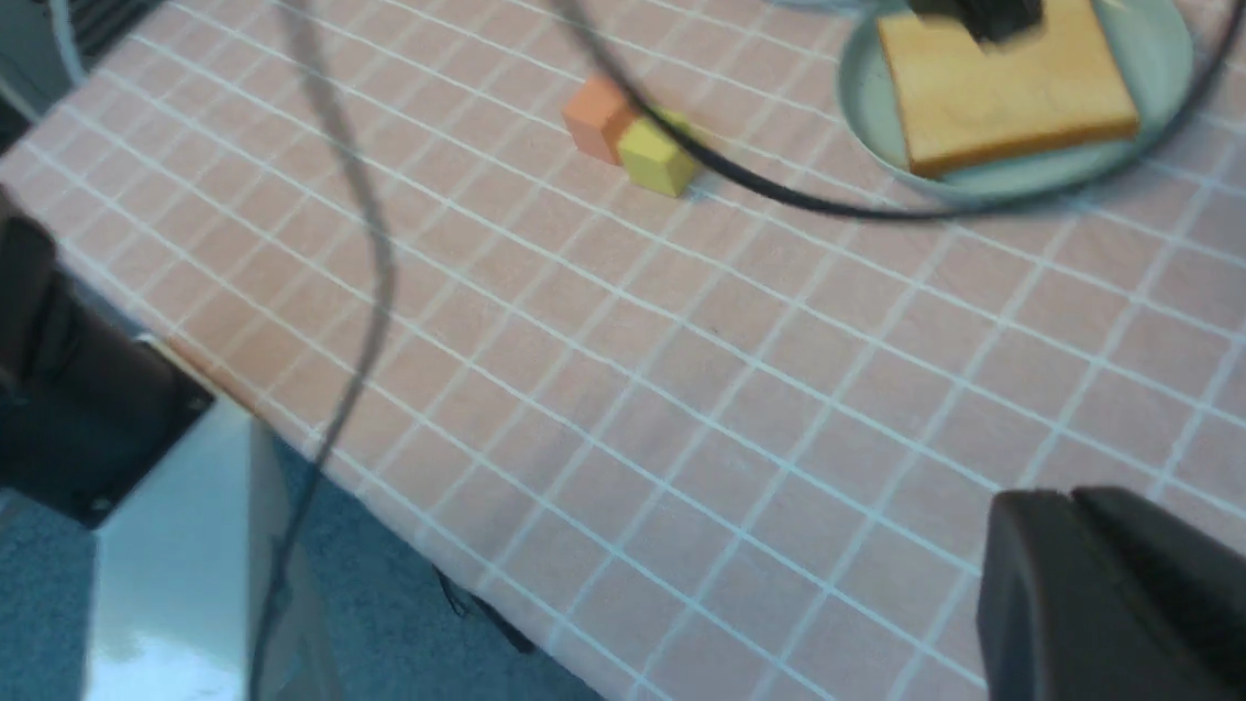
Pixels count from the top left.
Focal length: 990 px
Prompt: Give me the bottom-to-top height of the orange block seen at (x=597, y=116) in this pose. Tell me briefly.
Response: I'd say 3.4 cm.

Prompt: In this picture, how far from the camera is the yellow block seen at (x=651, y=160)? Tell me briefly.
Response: I'd estimate 57.6 cm.

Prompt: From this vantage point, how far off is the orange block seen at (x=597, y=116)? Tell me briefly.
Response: 59.9 cm or so.

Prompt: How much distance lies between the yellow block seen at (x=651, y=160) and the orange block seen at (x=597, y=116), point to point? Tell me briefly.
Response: 5.0 cm or so.

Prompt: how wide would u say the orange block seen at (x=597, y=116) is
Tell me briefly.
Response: Somewhere near 4.0 cm.

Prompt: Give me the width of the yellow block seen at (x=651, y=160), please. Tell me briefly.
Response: Around 4.8 cm, I'd say.

